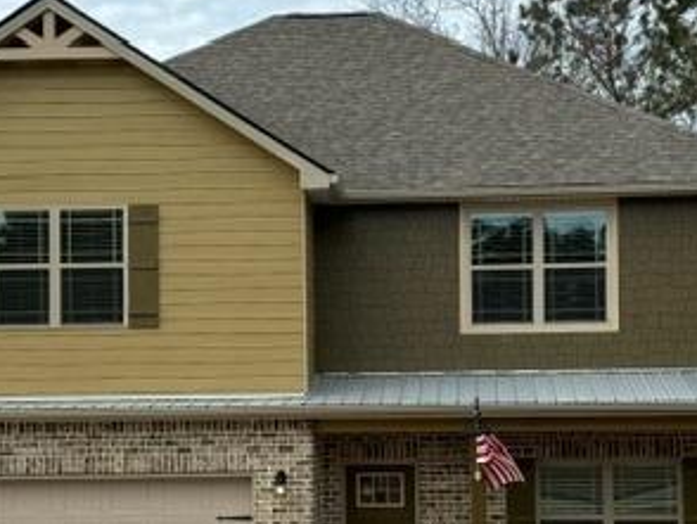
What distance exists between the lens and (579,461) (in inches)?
689

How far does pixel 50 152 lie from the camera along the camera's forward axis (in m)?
17.4

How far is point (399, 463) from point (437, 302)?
1.97 meters

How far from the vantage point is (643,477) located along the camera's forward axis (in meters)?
17.5

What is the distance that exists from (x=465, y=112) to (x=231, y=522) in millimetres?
6301

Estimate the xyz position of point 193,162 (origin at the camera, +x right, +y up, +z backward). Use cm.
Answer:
(-175, 112, -1732)

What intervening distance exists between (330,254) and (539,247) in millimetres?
2476

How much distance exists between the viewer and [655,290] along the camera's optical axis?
59.1 ft

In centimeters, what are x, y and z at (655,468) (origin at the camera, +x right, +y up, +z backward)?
(351, -236, -1749)

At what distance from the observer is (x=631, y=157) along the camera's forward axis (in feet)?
60.5

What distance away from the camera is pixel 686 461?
1736cm

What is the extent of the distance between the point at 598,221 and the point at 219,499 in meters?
5.51

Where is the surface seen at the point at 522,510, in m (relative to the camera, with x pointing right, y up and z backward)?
(1.99, -2.85, -17.46)

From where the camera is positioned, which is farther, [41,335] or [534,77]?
[534,77]

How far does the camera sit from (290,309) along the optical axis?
56.0 ft

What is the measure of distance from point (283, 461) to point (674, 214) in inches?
215

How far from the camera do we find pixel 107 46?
1729cm

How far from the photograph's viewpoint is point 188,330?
17.1 metres

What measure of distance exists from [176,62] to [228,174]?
4638 mm

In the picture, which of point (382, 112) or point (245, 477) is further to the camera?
point (382, 112)
